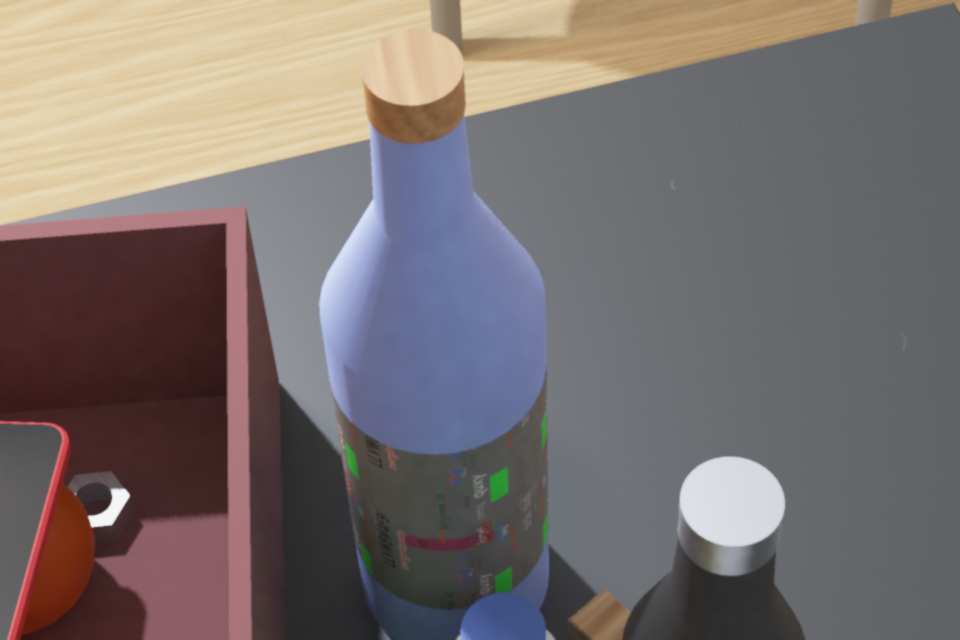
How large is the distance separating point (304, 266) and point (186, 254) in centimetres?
13.0

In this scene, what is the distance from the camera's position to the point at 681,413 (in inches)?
35.77

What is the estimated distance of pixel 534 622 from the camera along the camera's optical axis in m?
0.75

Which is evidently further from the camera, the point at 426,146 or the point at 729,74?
the point at 729,74

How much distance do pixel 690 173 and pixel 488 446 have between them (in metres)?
0.30

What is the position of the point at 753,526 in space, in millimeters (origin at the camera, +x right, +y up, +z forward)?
(78, -59, 609)

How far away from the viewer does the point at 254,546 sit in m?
0.75

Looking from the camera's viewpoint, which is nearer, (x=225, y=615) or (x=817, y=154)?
(x=225, y=615)

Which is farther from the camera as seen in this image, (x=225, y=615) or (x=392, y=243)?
(x=225, y=615)

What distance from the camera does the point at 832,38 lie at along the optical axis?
103.4 centimetres

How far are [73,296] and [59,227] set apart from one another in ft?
0.13

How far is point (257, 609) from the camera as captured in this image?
0.74 m

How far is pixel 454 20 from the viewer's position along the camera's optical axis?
193.0cm

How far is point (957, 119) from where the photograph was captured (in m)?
1.00

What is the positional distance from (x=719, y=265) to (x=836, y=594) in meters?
0.17

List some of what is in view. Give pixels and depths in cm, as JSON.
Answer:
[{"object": "bottle", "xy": [436, 363], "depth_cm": 68.8}]

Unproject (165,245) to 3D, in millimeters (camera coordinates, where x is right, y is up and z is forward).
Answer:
(-123, 29, 831)

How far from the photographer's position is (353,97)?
1.95 m
